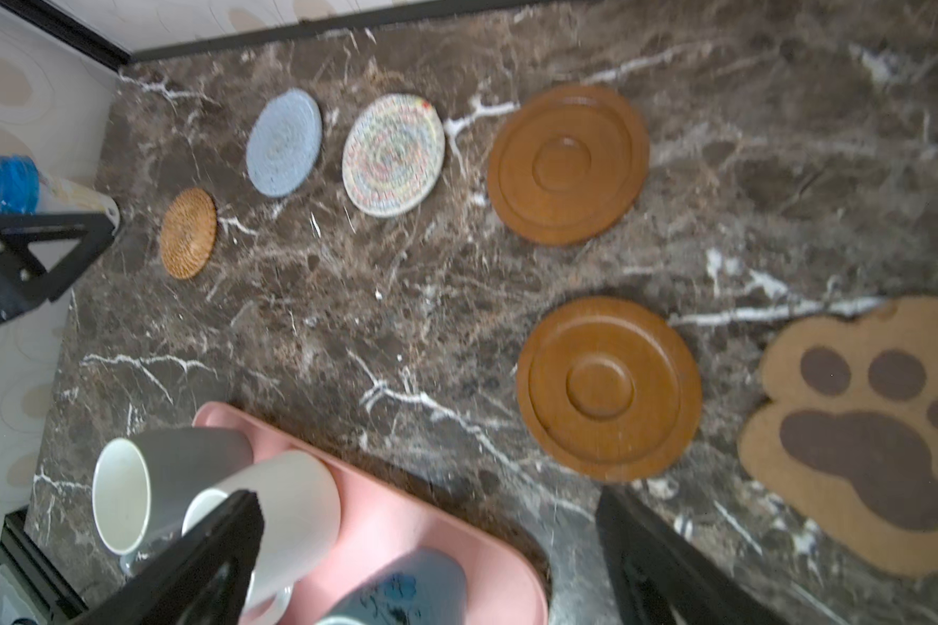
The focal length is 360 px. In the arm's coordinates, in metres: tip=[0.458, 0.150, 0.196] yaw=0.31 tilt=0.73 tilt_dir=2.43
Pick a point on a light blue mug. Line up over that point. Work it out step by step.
Light blue mug: pixel (414, 592)
Where the gripper would land: (530, 415)
Gap right in the image ≈ -0.060 m
Gap up in the image ≈ -0.090 m
Image right, in the arm's axes = (cos(yaw), sin(yaw)) = (cos(0.31), sin(0.31)) = (0.952, 0.305)
Image up, in the arm's axes = (-sin(yaw), cos(yaw)) = (-0.305, 0.952)
Move = gap right * image right + gap up * image up = -0.060 * (0.952, 0.305) + (-0.090) * (-0.305, 0.952) = (-0.030, -0.104) m
Target = tip + move = (0.458, 0.150) + (-0.030, -0.104) = (0.428, 0.046) m
Distance to move = sqrt((-0.030)^2 + (-0.104)^2) = 0.108 m
Already lined up (within 0.02 m)? 0.108 >= 0.02, so no
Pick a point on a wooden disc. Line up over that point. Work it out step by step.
Wooden disc: pixel (607, 370)
Where the gripper would land: (530, 415)
Gap right in the image ≈ 0.051 m
Gap up in the image ≈ 0.030 m
Image right, in the arm's axes = (cos(yaw), sin(yaw)) = (cos(0.31), sin(0.31)) = (0.952, 0.305)
Image up, in the arm's axes = (-sin(yaw), cos(yaw)) = (-0.305, 0.952)
Move = gap right * image right + gap up * image up = 0.051 * (0.952, 0.305) + 0.030 * (-0.305, 0.952) = (0.039, 0.044) m
Target = tip + move = (0.458, 0.150) + (0.039, 0.044) = (0.497, 0.194) m
Distance to move = sqrt(0.039^2 + 0.044^2) = 0.059 m
Already lined up (within 0.02 m)? 0.059 >= 0.02, so no
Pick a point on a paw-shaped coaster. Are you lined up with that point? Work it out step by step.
Paw-shaped coaster: pixel (840, 443)
Where the gripper would land: (530, 415)
Gap right in the image ≈ 0.158 m
Gap up in the image ≈ -0.004 m
Image right, in the arm's axes = (cos(yaw), sin(yaw)) = (cos(0.31), sin(0.31)) = (0.952, 0.305)
Image up, in the arm's axes = (-sin(yaw), cos(yaw)) = (-0.305, 0.952)
Move = gap right * image right + gap up * image up = 0.158 * (0.952, 0.305) + (-0.004) * (-0.305, 0.952) = (0.152, 0.044) m
Target = tip + move = (0.458, 0.150) + (0.152, 0.044) = (0.610, 0.194) m
Distance to move = sqrt(0.152^2 + 0.044^2) = 0.158 m
Lined up (within 0.02 m)? 0.158 >= 0.02, so no
